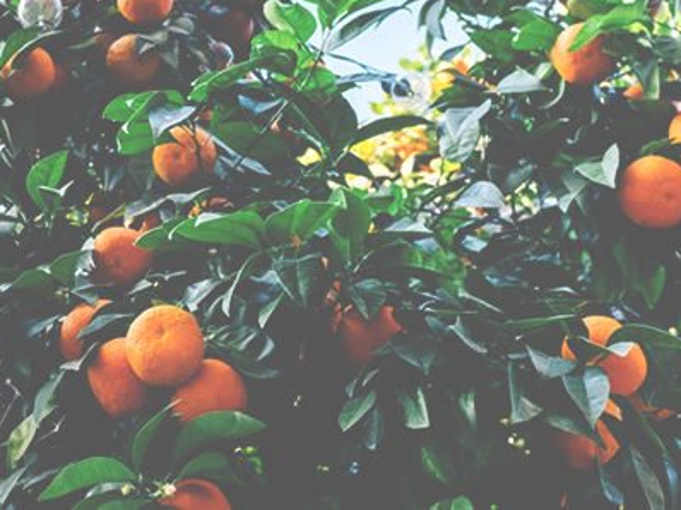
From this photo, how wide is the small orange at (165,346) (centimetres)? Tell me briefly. About 6.0 cm, judging by the image.
